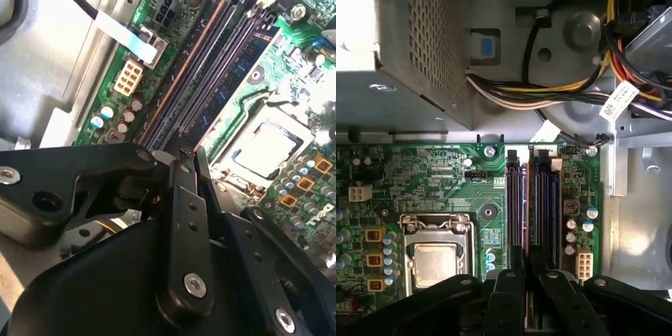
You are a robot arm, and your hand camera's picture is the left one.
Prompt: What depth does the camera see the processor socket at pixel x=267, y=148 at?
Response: 19.2 cm

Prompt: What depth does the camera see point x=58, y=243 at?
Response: 7.2 cm

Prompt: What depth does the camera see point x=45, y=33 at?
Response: 17.6 cm

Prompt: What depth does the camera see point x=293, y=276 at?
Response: 9.1 cm

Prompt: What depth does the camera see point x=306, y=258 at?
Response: 9.9 cm

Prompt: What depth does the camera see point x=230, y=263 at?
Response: 8.3 cm

